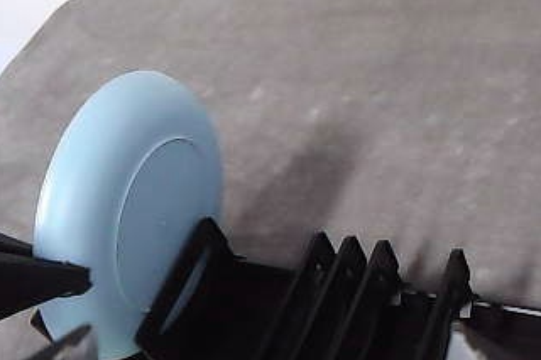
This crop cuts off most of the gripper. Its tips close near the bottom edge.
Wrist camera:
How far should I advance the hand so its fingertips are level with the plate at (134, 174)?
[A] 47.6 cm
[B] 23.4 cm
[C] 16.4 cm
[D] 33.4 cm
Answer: D
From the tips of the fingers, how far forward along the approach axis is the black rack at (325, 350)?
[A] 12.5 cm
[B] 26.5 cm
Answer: B
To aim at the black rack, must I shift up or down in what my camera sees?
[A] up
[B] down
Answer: B
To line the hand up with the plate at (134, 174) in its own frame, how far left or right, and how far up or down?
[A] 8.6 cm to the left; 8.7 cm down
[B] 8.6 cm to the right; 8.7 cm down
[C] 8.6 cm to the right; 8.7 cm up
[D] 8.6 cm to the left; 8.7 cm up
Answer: A
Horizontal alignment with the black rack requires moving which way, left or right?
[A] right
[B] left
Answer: A
